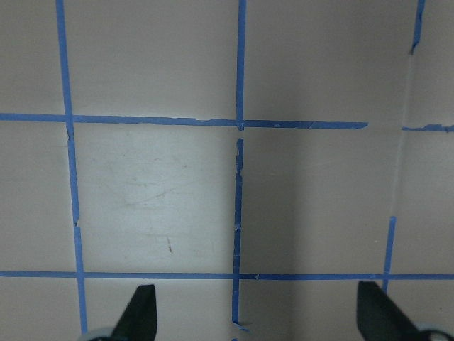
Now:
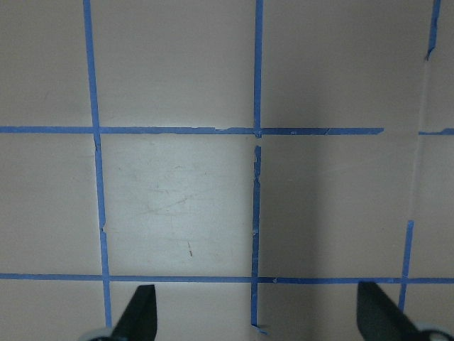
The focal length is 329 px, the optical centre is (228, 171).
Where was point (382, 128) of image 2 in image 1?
[366, 123]
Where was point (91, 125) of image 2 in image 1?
[63, 113]
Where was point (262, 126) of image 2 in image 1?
[244, 118]
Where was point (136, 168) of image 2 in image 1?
[112, 159]
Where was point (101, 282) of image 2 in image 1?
[75, 279]
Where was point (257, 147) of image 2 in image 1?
[239, 140]
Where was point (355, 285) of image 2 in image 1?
[337, 281]
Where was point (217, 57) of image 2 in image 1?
[199, 45]
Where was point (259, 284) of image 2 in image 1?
[240, 280]
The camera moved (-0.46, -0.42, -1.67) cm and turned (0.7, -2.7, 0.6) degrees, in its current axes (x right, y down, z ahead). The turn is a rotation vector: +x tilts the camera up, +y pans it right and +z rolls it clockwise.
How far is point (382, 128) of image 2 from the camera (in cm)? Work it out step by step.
Same point in image 1: (366, 123)
Lens distortion: small
Corrected for the turn = (366, 123) rotated by (-0.7, 2.7, -0.6) degrees = (384, 125)
Parallax in y = 125 - 128 = -3 px, too small to triangulate
Depth by eye ≈ 48.4 cm
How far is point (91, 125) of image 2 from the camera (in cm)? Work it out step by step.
Same point in image 1: (63, 113)
Lens distortion: small
Corrected for the turn = (63, 113) rotated by (-0.7, 2.7, -0.6) degrees = (82, 120)
Parallax in x = 82 - 91 = -9 px, too small to triangulate
Depth by eye ≈ 48.7 cm
